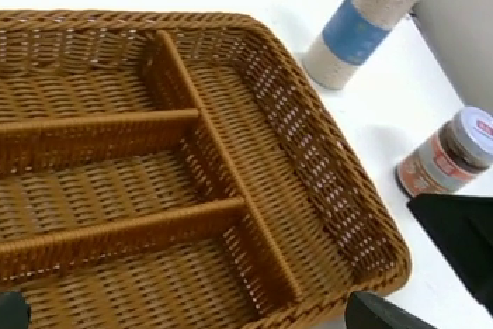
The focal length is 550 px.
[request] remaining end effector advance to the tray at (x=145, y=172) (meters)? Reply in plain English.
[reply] The along-axis distance from the fingertips to the tray at (x=145, y=172) works out to 0.248 meters.
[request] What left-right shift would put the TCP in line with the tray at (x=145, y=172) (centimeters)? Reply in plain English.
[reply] To be in line with the tray at (x=145, y=172), the fingertips should slide 4.1 centimeters left.
